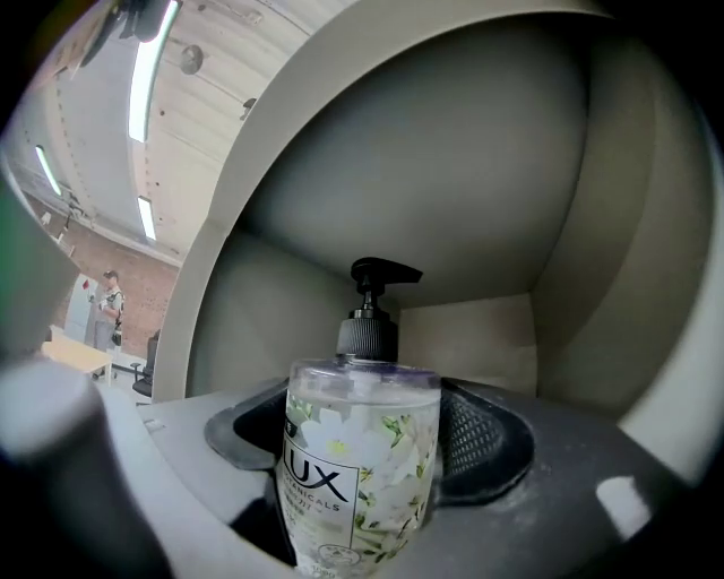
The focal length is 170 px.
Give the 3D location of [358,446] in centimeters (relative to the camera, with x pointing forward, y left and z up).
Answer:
(6.1, 0.2, -7.0)

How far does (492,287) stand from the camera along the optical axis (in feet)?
0.78

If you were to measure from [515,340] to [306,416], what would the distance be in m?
0.34

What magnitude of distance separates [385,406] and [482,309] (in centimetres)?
31.1

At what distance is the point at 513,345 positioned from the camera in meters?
0.24

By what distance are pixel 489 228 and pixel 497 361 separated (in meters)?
0.25

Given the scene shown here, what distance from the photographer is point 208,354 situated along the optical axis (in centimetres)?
10.3

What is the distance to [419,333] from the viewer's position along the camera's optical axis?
35.1 cm

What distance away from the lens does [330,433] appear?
0.06 m

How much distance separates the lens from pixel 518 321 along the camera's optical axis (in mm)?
241

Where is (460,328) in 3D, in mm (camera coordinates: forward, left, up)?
(303, -191, -75)

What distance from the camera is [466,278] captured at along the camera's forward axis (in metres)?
0.21

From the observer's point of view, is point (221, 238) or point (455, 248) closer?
point (221, 238)

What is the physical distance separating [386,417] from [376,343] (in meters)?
0.04

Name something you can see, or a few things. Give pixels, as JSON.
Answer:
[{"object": "bottle", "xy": [360, 464]}]

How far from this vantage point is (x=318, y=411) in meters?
0.07

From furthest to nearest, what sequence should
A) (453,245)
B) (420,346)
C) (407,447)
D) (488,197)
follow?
1. (420,346)
2. (453,245)
3. (488,197)
4. (407,447)

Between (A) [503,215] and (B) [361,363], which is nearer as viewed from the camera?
(B) [361,363]
